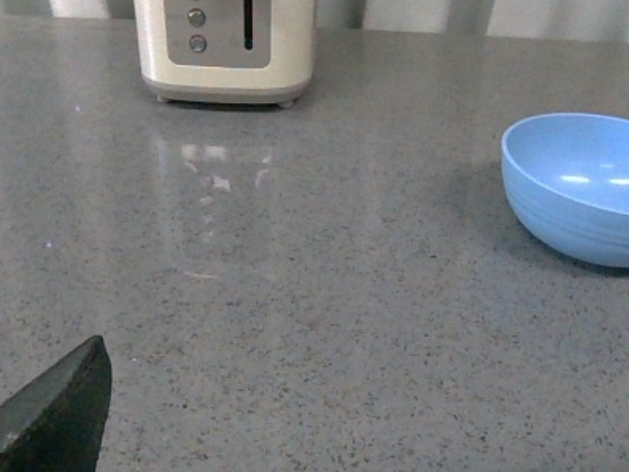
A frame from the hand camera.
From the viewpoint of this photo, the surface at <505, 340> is 32 cm away.
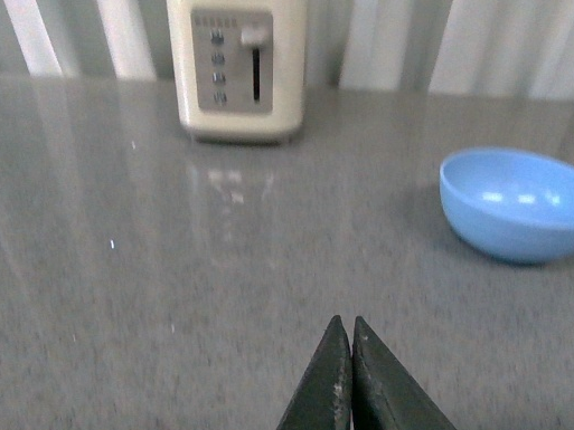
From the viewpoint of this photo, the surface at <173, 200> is 44 cm away.
